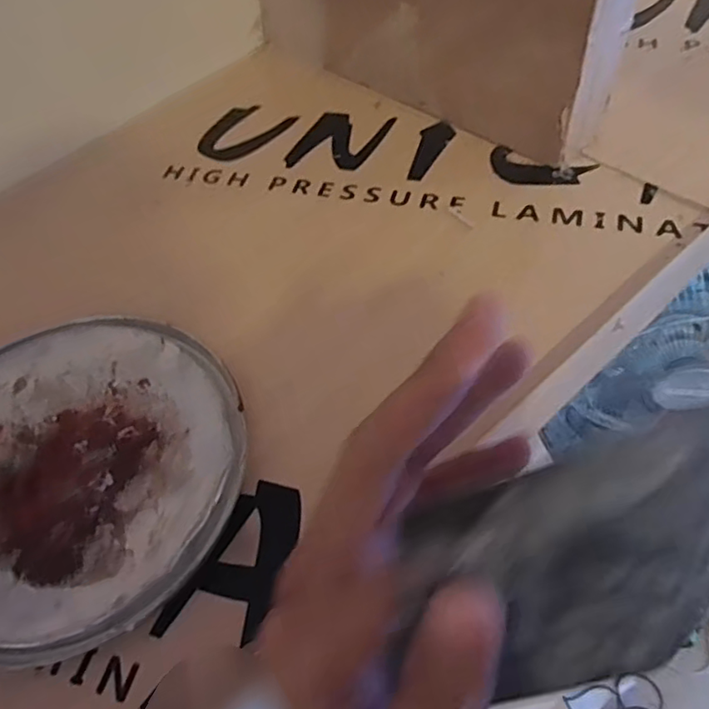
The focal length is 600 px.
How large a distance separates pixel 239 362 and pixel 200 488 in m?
0.06

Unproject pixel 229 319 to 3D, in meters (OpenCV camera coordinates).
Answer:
(-0.059, -0.016, 0.271)

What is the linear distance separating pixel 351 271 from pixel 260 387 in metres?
0.08

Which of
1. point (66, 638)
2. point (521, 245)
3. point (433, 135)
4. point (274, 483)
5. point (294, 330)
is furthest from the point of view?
point (433, 135)

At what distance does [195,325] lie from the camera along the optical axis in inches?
10.53

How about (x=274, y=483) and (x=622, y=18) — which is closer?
(x=274, y=483)

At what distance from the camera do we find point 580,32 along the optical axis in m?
0.29

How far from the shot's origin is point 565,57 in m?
0.30

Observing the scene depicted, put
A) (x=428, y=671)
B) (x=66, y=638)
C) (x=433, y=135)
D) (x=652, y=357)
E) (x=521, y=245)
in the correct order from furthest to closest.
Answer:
(x=652, y=357) > (x=433, y=135) > (x=521, y=245) > (x=66, y=638) > (x=428, y=671)

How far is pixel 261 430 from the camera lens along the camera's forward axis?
23.9 centimetres

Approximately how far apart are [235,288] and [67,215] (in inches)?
6.23

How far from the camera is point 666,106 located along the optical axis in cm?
36.6

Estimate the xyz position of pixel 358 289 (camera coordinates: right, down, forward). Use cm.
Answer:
(0.0, -3.1, 28.9)

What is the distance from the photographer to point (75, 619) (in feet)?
0.65

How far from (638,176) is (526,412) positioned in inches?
6.44

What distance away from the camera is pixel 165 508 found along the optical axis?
0.22m

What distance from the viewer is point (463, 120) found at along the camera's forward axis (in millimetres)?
360

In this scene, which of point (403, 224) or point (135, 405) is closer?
point (135, 405)

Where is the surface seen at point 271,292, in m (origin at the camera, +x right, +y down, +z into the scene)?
(-0.041, -0.030, 0.285)

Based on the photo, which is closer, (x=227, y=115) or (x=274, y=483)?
(x=274, y=483)

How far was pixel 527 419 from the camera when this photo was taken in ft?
0.79

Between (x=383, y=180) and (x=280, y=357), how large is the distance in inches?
5.33

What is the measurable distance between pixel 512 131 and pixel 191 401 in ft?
0.75
